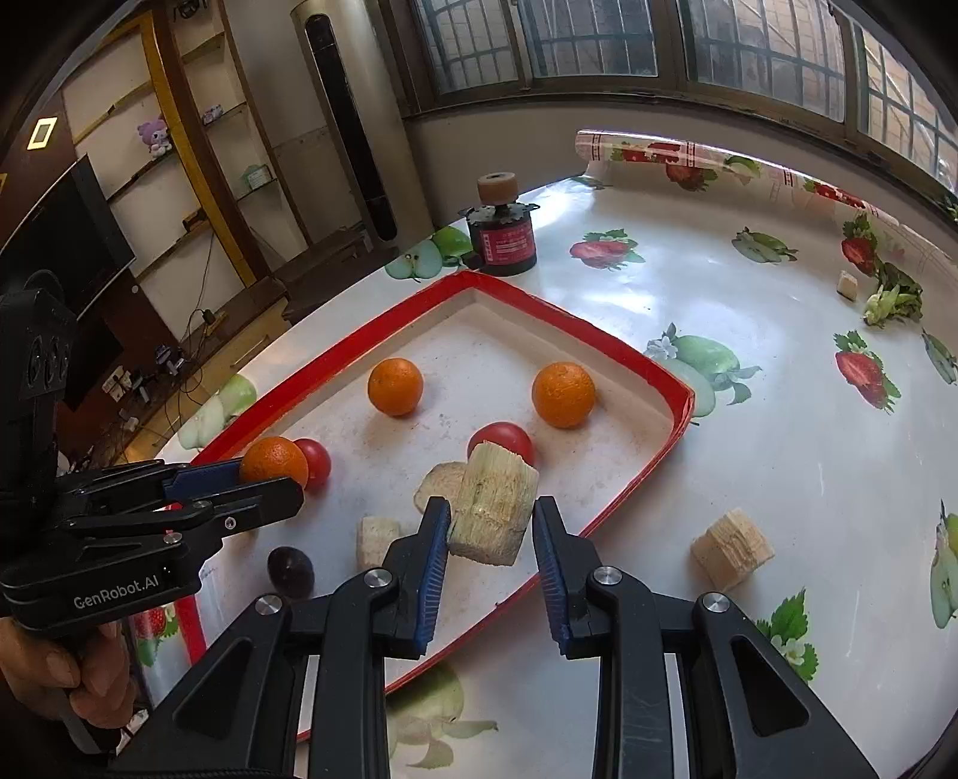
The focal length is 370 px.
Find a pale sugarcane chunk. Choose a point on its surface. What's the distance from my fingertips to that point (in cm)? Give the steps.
Where the fingertips would meet: at (491, 514), depth ≈ 12.9 cm
Pale sugarcane chunk: at (494, 501), depth ≈ 11.2 cm
Forward = object depth - fingertip depth = 11.2 - 12.9 = -1.7 cm
Right of the fingertips ≈ 0.1 cm
Down from the fingertips ≈ -0.9 cm
Straight-line distance = √(forward² + right² + down²) = √((-1.7)² + 0.1² + (-0.9)²) = 1.9 cm
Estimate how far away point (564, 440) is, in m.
0.197
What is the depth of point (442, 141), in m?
1.500
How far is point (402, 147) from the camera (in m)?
1.474
